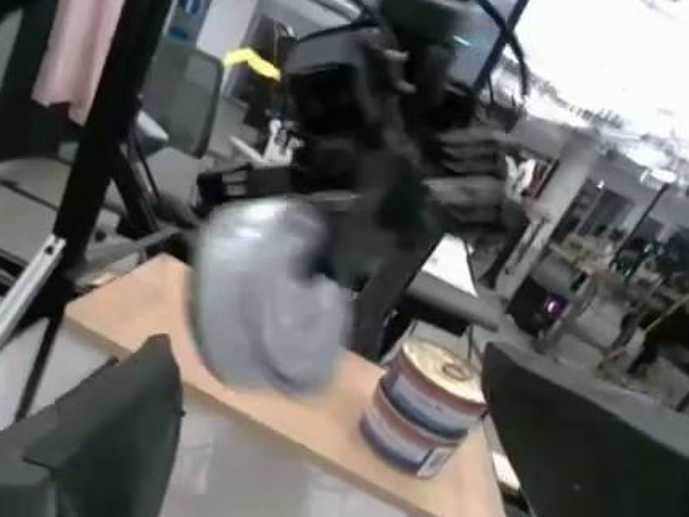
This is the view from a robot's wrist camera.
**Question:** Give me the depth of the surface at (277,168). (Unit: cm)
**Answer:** It's roughly 30.3 centimeters from the lens.

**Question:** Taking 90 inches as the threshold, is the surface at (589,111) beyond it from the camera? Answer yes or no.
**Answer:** yes

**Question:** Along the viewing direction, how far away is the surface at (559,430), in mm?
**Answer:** It's about 84 millimeters away.

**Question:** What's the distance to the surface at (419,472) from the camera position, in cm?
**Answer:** Depth: 42.1 centimeters.

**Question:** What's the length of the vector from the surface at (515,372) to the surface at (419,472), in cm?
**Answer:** My estimate is 35.9 centimeters.

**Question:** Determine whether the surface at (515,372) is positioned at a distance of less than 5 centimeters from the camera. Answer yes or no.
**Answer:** no

